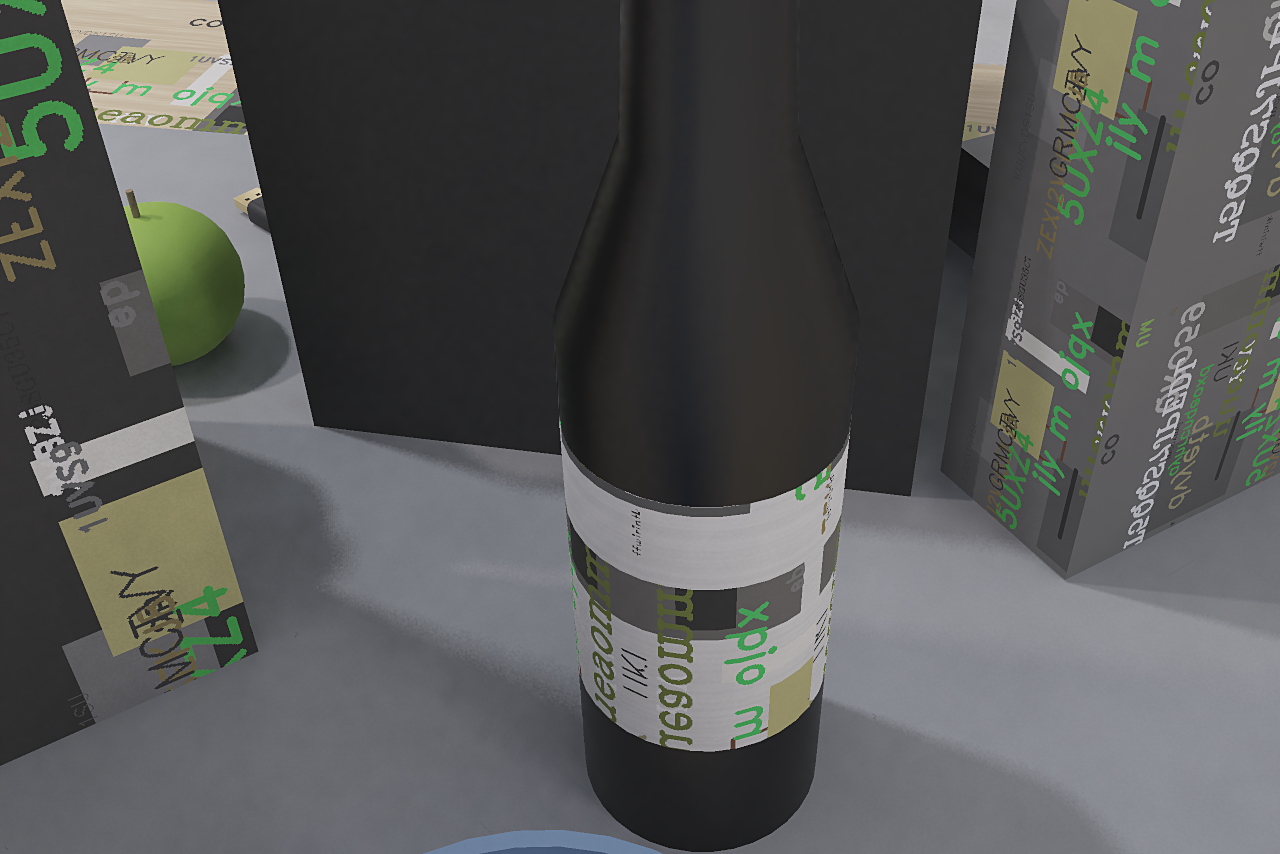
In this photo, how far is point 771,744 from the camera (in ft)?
1.013

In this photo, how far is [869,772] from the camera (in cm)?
34.6

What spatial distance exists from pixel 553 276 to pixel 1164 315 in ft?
0.555

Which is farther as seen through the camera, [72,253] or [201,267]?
[201,267]

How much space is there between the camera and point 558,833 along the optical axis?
0.696 feet

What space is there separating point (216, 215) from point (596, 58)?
0.894ft

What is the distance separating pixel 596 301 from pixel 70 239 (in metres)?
0.122

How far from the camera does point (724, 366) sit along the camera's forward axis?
0.238 metres

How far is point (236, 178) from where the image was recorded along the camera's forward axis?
59.2 centimetres

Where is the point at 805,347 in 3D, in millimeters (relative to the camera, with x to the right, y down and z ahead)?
(30, -14, 243)

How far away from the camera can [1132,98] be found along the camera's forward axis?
0.312 meters

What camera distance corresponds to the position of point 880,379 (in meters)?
0.399

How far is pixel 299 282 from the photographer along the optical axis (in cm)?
42.0

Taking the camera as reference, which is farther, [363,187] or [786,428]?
[363,187]

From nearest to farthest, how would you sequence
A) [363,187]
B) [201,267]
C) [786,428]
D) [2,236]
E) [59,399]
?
[786,428] → [2,236] → [59,399] → [363,187] → [201,267]

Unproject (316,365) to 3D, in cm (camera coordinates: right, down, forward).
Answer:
(-10.6, -2.0, 44.1)

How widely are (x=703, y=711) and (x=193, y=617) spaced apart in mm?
149

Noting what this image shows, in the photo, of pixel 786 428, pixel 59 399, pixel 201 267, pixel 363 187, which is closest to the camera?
pixel 786 428

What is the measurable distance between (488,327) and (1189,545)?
22.2cm

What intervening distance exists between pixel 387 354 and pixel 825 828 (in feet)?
0.661

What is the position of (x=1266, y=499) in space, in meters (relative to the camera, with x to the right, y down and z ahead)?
(0.195, 0.023, 0.421)

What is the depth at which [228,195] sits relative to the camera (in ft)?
1.904

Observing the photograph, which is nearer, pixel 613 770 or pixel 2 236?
pixel 2 236
